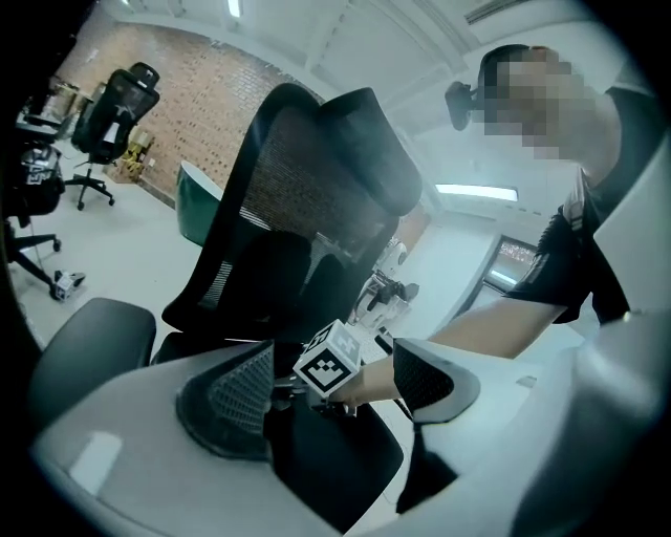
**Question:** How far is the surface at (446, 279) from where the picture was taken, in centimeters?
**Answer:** About 265.4 cm.

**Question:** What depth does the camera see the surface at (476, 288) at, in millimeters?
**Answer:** About 2385 mm.

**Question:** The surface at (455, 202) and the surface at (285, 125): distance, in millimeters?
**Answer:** About 3781 mm.

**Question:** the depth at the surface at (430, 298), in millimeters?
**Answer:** About 2757 mm.

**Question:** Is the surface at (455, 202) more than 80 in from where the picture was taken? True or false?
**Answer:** True.

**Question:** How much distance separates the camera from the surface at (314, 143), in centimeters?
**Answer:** About 28.0 cm.

